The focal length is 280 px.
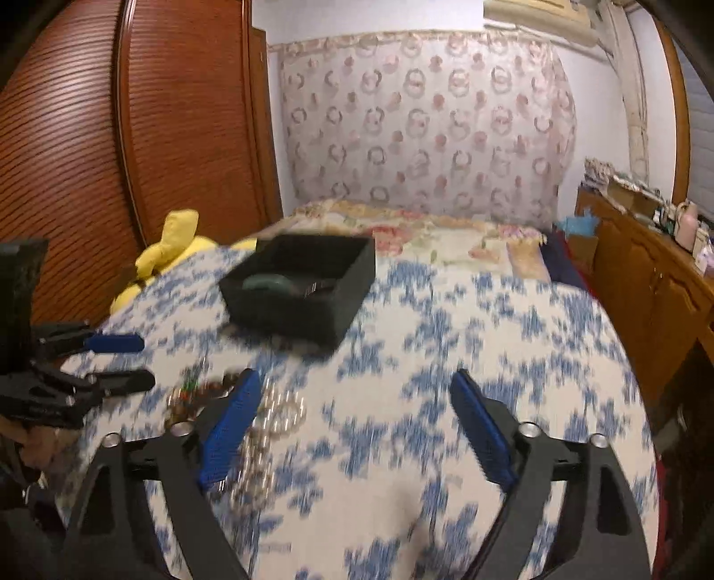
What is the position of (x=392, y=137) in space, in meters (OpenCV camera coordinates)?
(0.278, -1.236, 1.799)

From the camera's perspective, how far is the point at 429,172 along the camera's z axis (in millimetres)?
1866

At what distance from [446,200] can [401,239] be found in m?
1.06

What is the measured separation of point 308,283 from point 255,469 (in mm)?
235

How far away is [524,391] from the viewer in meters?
0.19

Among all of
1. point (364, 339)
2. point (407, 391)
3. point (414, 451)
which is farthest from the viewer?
point (364, 339)

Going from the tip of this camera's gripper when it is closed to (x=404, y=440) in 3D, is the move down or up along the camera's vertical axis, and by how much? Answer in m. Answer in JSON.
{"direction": "down", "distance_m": 0.059}

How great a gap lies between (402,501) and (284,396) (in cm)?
12.1

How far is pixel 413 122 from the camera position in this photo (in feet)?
5.53

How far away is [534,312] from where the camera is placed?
0.863 feet

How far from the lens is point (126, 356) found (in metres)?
0.24

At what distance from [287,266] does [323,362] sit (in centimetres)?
17.3

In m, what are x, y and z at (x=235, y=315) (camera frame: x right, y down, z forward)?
(-0.126, 0.015, 0.269)

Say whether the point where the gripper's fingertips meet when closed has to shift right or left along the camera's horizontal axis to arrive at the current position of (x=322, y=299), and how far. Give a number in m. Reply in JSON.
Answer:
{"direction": "left", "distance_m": 0.027}

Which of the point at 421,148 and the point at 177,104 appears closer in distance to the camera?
the point at 177,104

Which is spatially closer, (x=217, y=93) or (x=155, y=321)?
(x=155, y=321)

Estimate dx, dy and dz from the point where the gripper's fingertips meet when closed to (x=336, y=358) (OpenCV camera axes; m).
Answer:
(-0.018, 0.014, 0.109)

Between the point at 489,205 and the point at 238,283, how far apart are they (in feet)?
6.75

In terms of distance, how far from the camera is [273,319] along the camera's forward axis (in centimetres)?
24.9

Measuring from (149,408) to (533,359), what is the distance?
14.15 inches

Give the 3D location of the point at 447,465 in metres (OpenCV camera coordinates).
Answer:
(0.060, 0.107, 0.149)

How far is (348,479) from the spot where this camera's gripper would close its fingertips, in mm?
79

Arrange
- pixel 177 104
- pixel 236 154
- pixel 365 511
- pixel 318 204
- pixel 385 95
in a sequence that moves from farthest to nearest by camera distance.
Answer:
pixel 385 95, pixel 318 204, pixel 236 154, pixel 177 104, pixel 365 511

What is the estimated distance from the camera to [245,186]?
1.21 m

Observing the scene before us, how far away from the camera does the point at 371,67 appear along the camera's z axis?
4.950 feet

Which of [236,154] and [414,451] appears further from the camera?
[236,154]

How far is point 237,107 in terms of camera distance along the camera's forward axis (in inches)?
39.00
